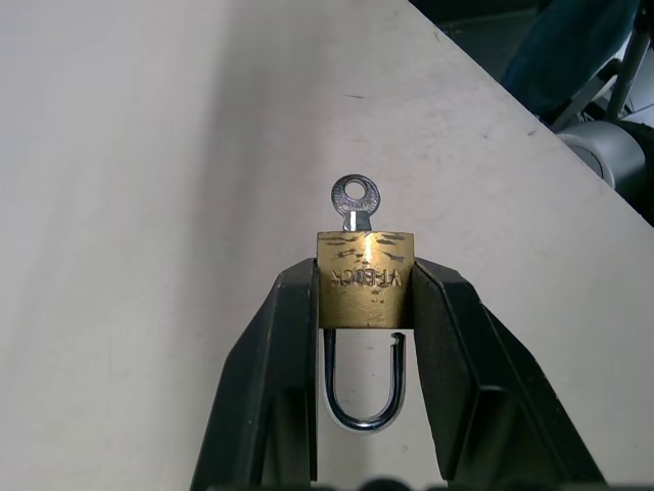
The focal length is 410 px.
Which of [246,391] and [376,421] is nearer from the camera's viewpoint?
[246,391]

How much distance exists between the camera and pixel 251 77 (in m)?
0.24

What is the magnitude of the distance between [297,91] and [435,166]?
92 mm

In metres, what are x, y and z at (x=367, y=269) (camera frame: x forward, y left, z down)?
(0.093, -0.009, 0.005)

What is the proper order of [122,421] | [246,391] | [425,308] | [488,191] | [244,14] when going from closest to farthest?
[246,391]
[425,308]
[122,421]
[488,191]
[244,14]

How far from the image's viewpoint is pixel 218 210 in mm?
202

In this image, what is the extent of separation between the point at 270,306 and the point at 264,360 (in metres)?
0.01

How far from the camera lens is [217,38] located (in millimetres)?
257

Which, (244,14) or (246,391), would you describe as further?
(244,14)

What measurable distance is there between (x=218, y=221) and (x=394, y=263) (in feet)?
0.42

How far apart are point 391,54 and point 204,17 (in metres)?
0.13

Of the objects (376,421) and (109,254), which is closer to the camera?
(376,421)

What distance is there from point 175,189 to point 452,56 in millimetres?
174

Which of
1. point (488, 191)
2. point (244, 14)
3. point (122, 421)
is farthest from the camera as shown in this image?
point (244, 14)

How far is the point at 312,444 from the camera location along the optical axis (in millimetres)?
69

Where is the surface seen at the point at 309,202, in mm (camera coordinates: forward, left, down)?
(201, 9, -23)

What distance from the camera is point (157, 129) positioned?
22.8 cm

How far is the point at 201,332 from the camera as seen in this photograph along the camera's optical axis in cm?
17.7

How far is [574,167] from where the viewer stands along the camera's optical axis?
0.642 feet

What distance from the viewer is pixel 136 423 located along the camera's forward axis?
0.16 m

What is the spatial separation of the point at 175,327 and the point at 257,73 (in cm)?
15.6

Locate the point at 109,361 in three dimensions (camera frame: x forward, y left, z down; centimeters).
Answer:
(17.4, 9.5, 4.9)

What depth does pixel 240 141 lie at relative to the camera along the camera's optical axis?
220 millimetres
